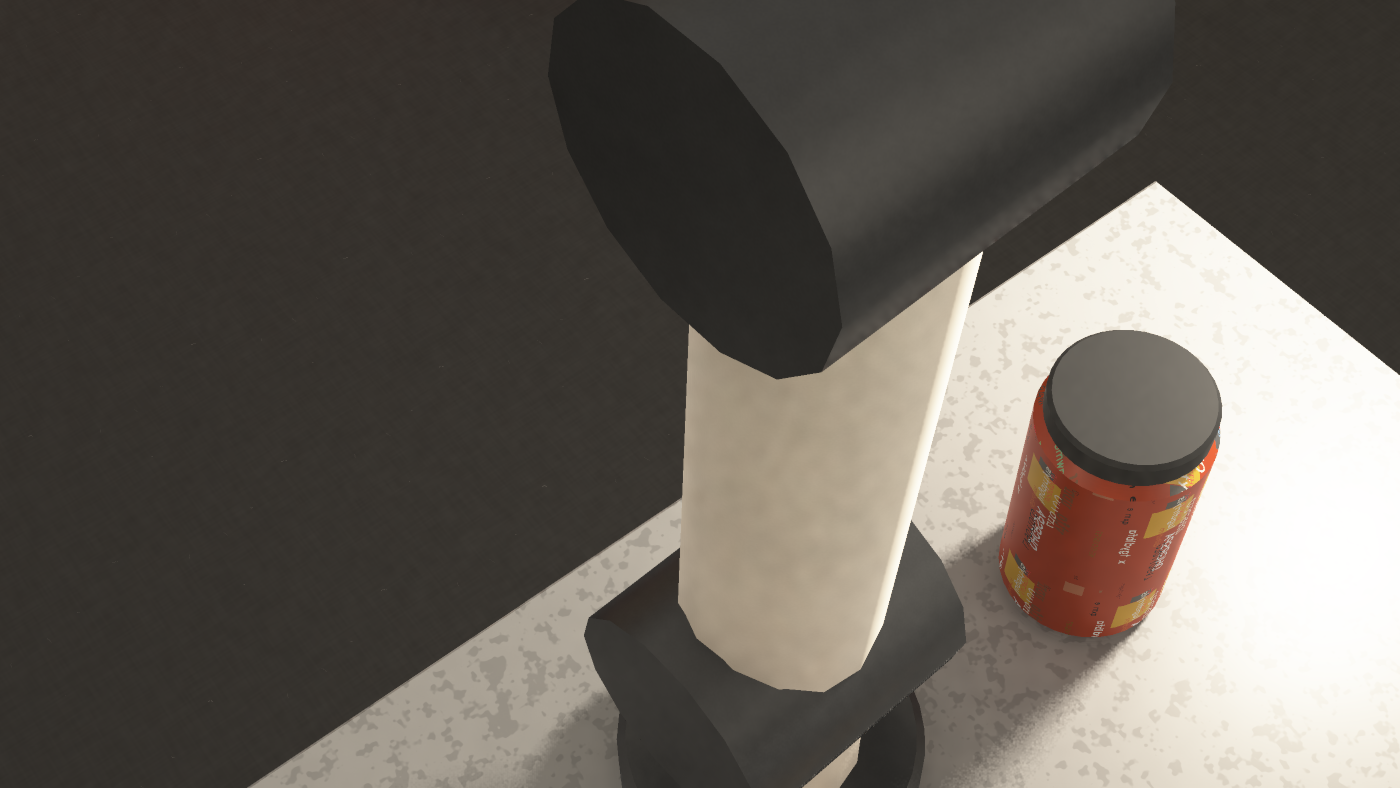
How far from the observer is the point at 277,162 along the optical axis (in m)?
2.182

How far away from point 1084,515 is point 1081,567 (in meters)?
0.041

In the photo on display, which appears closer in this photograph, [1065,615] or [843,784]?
[843,784]

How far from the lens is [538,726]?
0.832 meters

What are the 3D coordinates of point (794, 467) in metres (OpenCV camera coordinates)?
(0.028, 0.022, 0.526)

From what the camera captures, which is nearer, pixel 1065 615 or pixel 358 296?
pixel 1065 615

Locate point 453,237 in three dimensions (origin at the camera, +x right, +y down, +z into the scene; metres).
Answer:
(-0.292, -0.185, 2.108)

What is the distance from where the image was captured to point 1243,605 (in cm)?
86.3

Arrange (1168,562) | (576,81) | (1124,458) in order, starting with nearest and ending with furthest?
1. (576,81)
2. (1124,458)
3. (1168,562)

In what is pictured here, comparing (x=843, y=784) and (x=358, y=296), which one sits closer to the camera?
(x=843, y=784)

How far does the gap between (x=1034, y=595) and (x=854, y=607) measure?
24.5 cm

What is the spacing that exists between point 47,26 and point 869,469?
2.073 m

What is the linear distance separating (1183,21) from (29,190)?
146.3 cm

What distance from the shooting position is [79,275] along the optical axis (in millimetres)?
2083

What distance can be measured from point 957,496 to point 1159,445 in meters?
0.175

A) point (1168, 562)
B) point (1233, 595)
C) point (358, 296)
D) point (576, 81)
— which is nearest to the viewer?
point (576, 81)

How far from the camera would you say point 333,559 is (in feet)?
6.093

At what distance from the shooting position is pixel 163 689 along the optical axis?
69.85 inches

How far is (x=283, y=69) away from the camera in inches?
89.55

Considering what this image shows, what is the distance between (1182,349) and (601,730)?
315 millimetres

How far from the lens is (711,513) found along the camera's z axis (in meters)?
0.577

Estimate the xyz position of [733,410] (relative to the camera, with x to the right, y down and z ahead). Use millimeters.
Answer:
(10, 5, 517)

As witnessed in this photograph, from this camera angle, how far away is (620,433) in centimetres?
194.3
